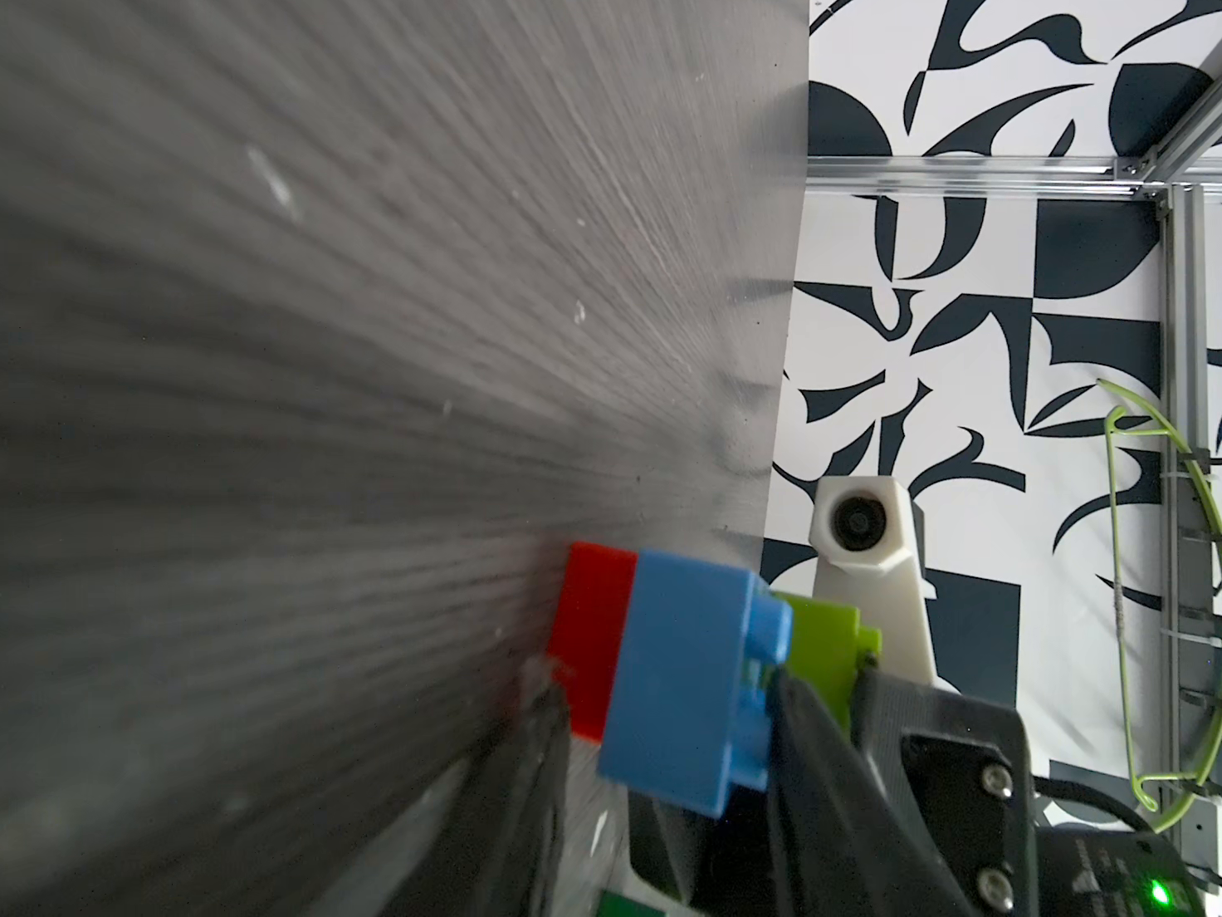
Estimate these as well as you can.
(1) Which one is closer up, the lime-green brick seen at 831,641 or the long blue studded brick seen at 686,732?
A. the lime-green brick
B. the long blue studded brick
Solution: B. the long blue studded brick
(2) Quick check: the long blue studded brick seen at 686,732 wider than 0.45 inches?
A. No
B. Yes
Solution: B. Yes
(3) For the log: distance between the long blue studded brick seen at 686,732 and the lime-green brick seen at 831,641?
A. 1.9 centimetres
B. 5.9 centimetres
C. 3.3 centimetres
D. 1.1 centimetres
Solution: B. 5.9 centimetres
